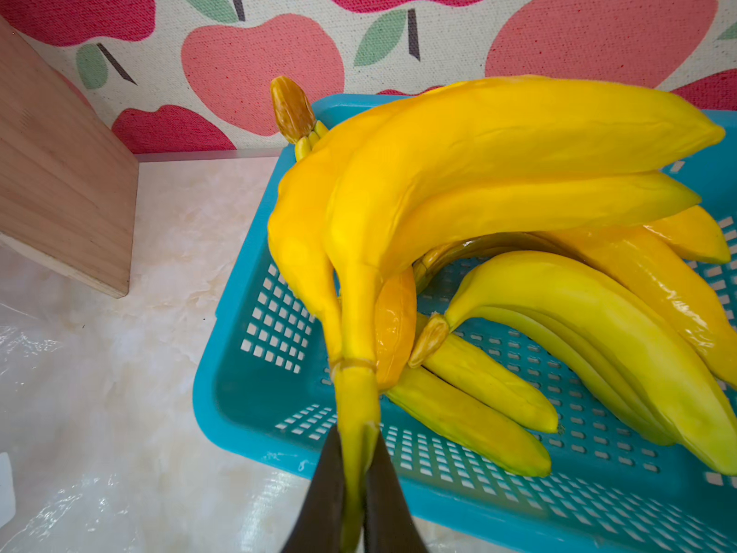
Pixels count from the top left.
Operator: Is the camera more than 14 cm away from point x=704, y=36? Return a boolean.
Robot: True
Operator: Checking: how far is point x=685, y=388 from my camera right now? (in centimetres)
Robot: 17 cm.
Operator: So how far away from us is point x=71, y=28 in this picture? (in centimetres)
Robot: 31 cm.
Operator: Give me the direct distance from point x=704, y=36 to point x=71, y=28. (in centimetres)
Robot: 64 cm.
